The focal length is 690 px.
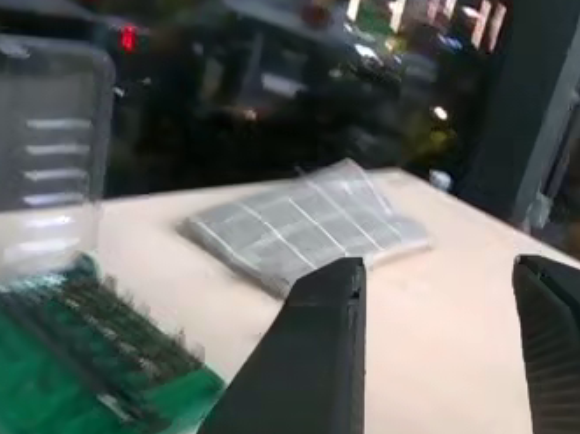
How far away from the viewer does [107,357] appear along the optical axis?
0.36 metres

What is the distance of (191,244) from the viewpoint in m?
0.55

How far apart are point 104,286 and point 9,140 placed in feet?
0.33

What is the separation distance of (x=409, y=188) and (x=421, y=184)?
25 mm

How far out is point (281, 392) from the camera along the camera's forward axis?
68 mm

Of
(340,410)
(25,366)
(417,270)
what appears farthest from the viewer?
(417,270)

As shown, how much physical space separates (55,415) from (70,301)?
0.296ft

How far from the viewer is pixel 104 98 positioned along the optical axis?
0.41 m

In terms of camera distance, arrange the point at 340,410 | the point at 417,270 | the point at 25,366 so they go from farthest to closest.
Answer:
the point at 417,270 > the point at 25,366 > the point at 340,410

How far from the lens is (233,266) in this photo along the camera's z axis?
525 mm

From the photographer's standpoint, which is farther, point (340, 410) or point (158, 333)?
point (158, 333)

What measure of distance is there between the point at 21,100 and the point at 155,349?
0.483 ft

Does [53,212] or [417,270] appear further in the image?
[417,270]

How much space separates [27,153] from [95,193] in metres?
0.05

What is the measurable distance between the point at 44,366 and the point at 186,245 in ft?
0.66

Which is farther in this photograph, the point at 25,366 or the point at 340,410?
the point at 25,366

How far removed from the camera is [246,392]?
69 millimetres

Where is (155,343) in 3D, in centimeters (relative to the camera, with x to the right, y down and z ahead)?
(-7.2, 6.9, 38.4)

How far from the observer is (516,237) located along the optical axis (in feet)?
2.41

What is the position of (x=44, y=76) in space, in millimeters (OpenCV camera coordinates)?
(-128, -74, 382)

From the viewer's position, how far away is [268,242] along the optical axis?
536 millimetres

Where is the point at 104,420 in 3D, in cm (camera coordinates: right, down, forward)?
(-8.4, 9.3, 32.5)

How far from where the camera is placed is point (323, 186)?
631mm
